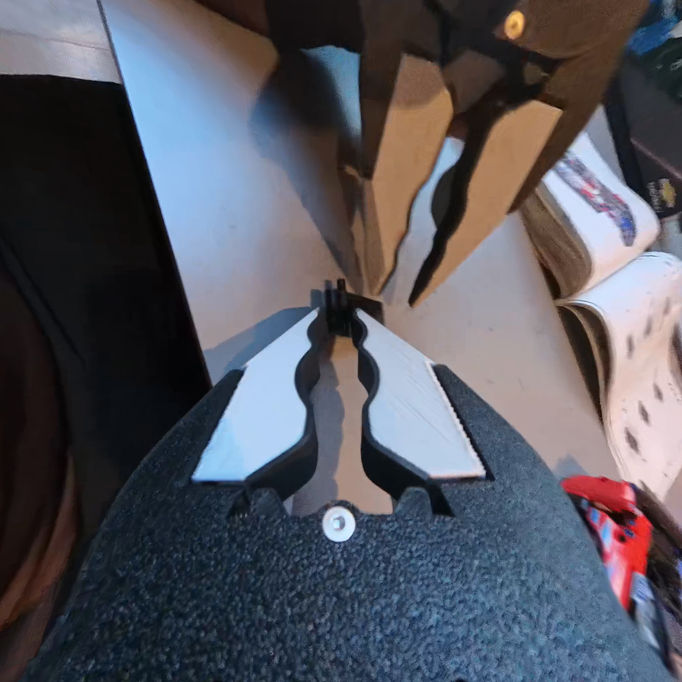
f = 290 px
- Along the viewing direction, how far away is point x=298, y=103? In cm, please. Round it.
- 18 cm
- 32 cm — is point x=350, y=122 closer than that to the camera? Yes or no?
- yes
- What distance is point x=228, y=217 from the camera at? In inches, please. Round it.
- 6 in
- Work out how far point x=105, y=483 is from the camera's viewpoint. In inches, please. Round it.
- 7 in
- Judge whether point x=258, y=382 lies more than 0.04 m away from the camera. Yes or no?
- yes
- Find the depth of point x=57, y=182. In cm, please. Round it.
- 19 cm
